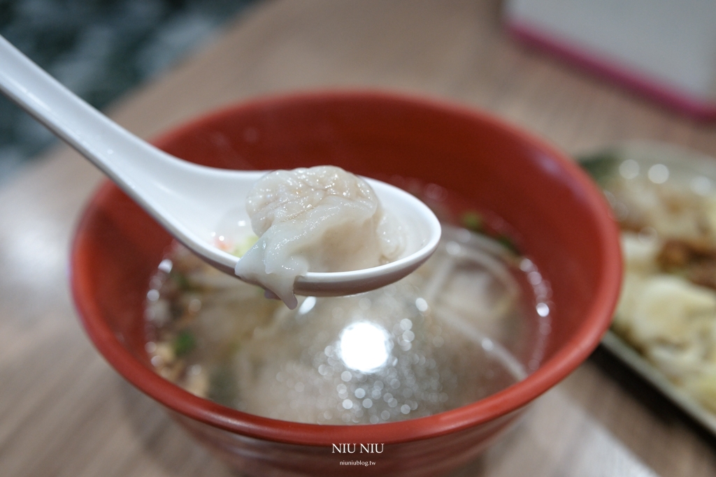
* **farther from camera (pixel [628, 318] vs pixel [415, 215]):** pixel [628, 318]
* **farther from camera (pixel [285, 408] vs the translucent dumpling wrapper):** pixel [285, 408]
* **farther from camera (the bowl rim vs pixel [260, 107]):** pixel [260, 107]
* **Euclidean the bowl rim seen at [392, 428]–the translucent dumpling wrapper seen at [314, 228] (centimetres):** 5.7
